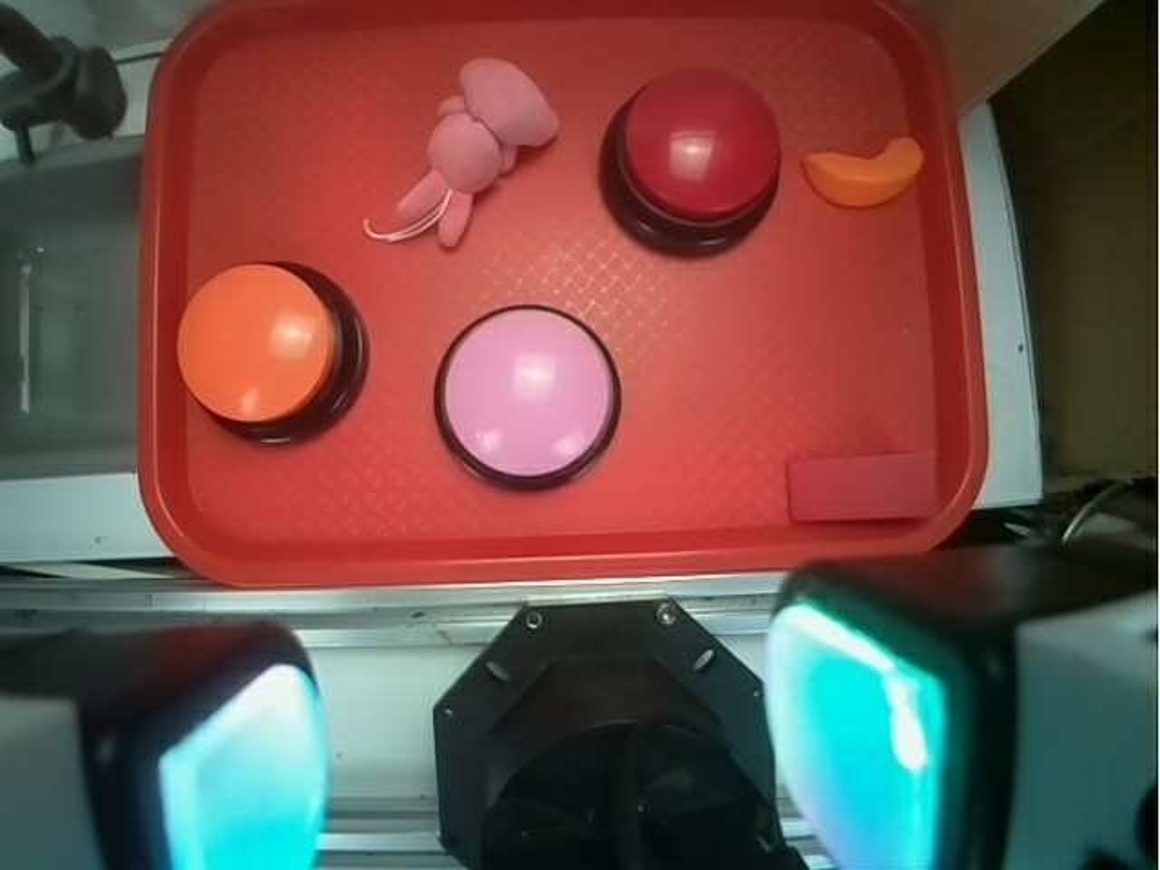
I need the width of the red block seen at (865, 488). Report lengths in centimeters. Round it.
3 centimeters

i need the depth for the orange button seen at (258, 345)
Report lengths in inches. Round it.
10 inches

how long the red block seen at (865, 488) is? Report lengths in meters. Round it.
0.07 meters

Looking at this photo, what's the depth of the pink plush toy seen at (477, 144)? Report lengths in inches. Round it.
11 inches

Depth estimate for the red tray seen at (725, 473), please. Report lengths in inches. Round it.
12 inches

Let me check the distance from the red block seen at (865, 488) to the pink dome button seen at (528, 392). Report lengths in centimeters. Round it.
17 centimeters

